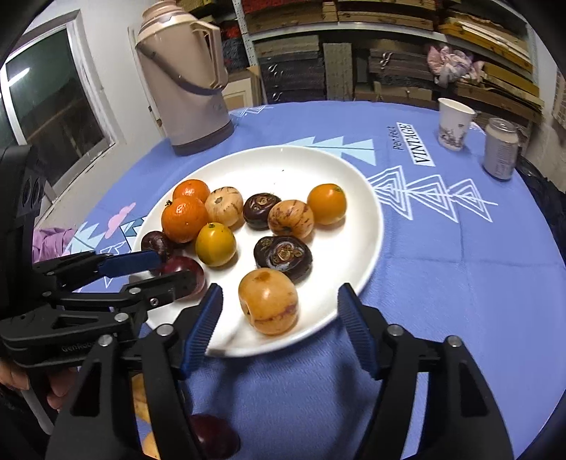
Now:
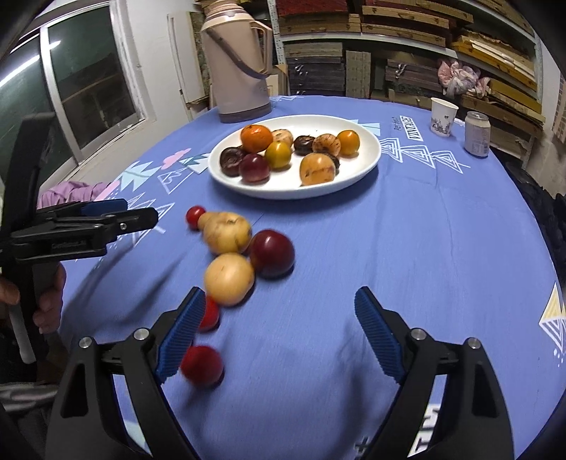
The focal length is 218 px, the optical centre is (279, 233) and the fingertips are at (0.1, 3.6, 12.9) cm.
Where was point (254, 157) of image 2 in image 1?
[177, 262]
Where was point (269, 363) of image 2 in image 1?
out of view
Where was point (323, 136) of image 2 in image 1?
[284, 207]
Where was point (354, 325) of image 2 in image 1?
out of view
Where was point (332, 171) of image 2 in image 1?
[289, 313]
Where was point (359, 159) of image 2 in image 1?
[348, 232]
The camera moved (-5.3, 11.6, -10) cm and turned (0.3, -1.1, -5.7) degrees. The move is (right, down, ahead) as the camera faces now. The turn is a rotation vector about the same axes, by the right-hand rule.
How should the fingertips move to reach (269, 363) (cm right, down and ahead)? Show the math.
Match in image 1: out of view, so can't triangulate
Depth ≈ 13.8 cm
Right of the camera ≈ -0.7 cm
Down from the camera ≈ 9.5 cm
From the fingertips = (right, down, depth) − fingertips = (-0.7, 9.5, 13.8) − (0.1, 3.6, 12.9) = (-0.8, 5.9, 0.9) cm
Is that point where the fingertips would close? no
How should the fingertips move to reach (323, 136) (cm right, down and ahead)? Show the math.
Match in image 1: (284, 207)
Lens distortion: too large to triangulate
Depth ≈ 27.7 cm
Right of the camera ≈ 6.2 cm
Down from the camera ≈ -13.4 cm
From the fingertips = (right, down, depth) − fingertips = (6.2, -13.4, 27.7) − (0.1, 3.6, 12.9) = (6.1, -17.0, 14.8) cm
Is that point where the fingertips would close? no
